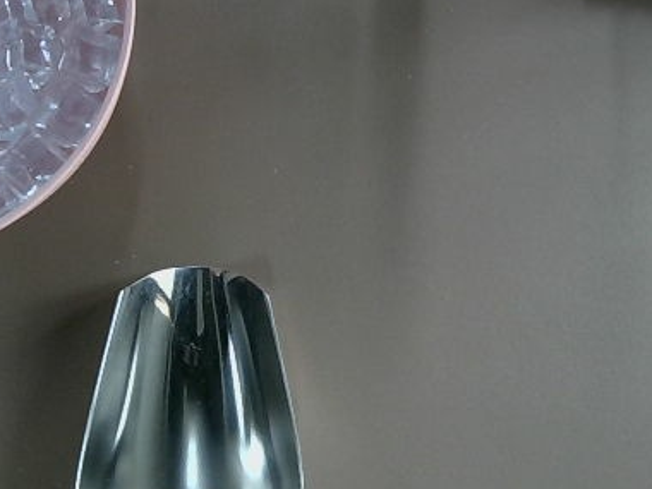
Work out how far the spot at pixel (124, 398) is from the camera's viewpoint. Tell me briefly.
The spot at pixel (124, 398) sits about 0.351 m away.
Report the depth value at the spot at pixel (352, 229). Tell me briefly.
It's about 0.393 m away.
What's the distance to the spot at pixel (222, 481) from the camera position? Tell me briefly.
I'd estimate 0.356 m.
Compute the norm of the vector from the spot at pixel (352, 229) to the spot at pixel (160, 59). Tell me briefly.
0.128 m or so.
Depth reading at the spot at pixel (105, 277)? Tell me briefly.
0.380 m, roughly.
Let me know the depth of the spot at pixel (270, 95). Tell me briefly.
About 0.391 m from the camera.
How far would I have to move to get from the spot at pixel (105, 277) to the spot at pixel (270, 95) in a straight line? Tell me briefly.
0.120 m
how far between the spot at pixel (124, 398) and the spot at pixel (347, 175)
Tell me briefly.
It comes to 0.149 m.
